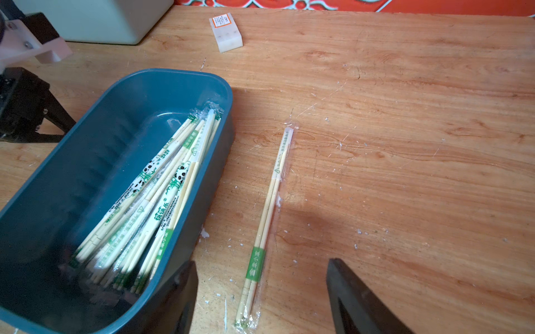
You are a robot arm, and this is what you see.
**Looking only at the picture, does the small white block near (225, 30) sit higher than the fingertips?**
yes

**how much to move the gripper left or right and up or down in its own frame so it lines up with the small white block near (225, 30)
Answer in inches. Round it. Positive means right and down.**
-3, -6

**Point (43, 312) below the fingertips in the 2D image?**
yes

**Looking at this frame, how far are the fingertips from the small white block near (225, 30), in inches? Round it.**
16

